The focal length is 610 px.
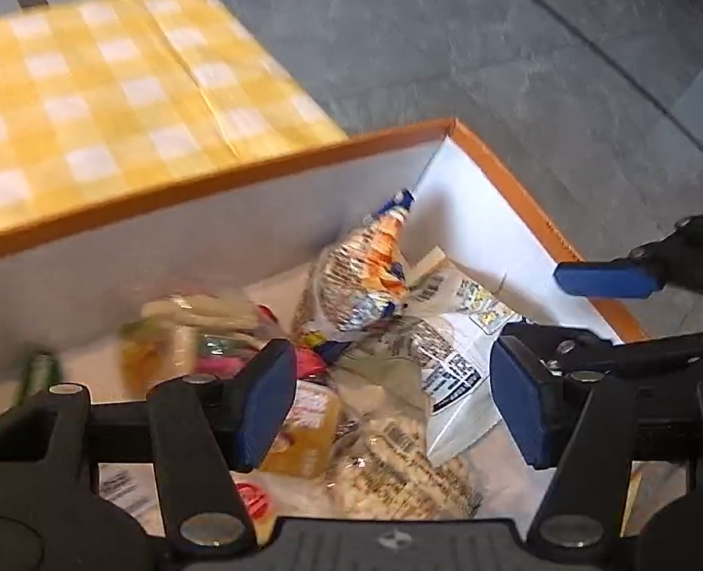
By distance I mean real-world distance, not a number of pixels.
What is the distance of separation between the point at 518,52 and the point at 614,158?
1.370 ft

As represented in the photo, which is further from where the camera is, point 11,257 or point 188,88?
point 188,88

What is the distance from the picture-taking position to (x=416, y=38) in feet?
4.714

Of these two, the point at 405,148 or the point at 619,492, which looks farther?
the point at 405,148

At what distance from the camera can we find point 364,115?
3.882 feet

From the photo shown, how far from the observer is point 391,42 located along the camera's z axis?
1.388 metres

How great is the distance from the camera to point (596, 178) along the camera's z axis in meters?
1.357

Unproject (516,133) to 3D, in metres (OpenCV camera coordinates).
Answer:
(0.379, -0.347, 1.345)

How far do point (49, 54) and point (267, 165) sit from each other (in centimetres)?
26.7

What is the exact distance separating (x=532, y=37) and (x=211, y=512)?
189.3 cm

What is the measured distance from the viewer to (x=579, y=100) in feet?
5.129

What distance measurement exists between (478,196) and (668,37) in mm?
2520

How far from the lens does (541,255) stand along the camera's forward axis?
1.079 ft

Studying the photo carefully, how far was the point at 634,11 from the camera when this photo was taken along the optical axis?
2.299 metres

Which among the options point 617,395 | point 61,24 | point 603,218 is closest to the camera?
point 617,395

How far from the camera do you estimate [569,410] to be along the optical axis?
0.342ft

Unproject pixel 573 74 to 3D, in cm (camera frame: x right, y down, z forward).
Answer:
(65.2, -61.3, 164.4)

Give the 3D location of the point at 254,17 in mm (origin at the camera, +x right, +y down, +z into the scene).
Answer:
(-223, -585, 1254)

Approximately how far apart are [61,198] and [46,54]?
149mm

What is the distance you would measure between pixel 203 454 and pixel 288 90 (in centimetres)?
43.5

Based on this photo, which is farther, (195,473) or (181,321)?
(181,321)

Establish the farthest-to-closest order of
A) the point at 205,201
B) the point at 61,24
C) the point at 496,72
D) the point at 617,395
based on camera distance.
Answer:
1. the point at 496,72
2. the point at 61,24
3. the point at 205,201
4. the point at 617,395

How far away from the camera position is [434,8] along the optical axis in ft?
5.166
